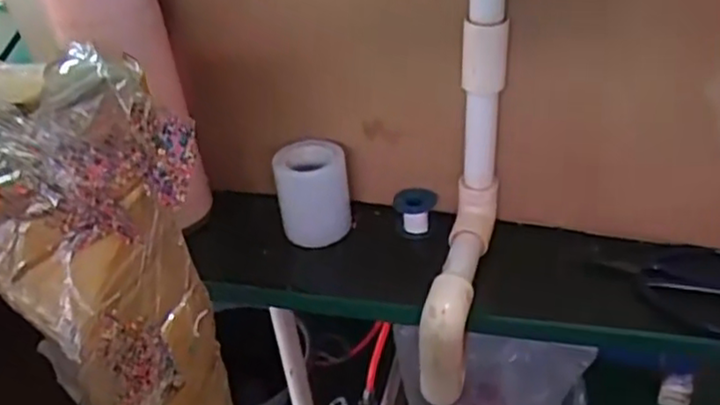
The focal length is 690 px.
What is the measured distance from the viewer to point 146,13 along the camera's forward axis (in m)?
0.429

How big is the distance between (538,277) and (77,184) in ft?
1.005

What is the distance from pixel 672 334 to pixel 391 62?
0.236m

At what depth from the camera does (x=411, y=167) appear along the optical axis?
492mm

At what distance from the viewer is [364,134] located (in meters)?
0.490

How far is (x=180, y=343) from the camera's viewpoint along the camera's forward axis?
336mm

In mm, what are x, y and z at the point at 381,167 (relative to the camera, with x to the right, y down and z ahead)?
(16, -25, 500)

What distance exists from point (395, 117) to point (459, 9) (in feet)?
0.307

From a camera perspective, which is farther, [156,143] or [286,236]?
[286,236]

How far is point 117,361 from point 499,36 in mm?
263

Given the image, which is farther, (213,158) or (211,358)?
(213,158)

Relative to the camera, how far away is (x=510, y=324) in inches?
16.84

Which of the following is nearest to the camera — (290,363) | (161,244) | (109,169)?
(109,169)

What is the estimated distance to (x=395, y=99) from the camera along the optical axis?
46.3 centimetres

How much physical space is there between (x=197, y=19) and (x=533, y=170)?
0.251 metres

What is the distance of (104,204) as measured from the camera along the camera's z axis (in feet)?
0.937

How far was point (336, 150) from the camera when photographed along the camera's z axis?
48.5cm

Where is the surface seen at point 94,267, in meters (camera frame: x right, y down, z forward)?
(-0.111, 0.027, 0.291)

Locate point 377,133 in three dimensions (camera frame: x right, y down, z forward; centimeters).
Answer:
(1.2, -4.8, 48.5)

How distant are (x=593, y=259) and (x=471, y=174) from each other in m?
0.100

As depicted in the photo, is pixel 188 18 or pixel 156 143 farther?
pixel 188 18

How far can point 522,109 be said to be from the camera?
43.2cm

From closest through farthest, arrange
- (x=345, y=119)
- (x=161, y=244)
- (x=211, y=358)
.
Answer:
(x=161, y=244), (x=211, y=358), (x=345, y=119)
